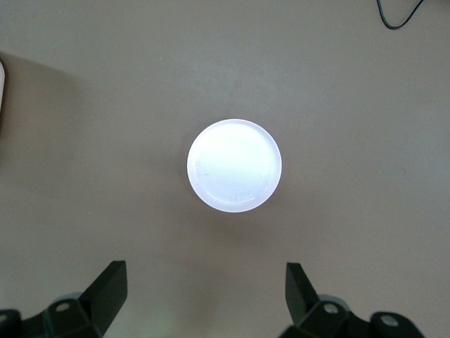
Depth to the pink plate at pixel <235, 165>, please. Answer in inches.
21.5 inches.
The pink plate at pixel <235, 165> — how wide is it in reality (inches)?
7.3 inches.
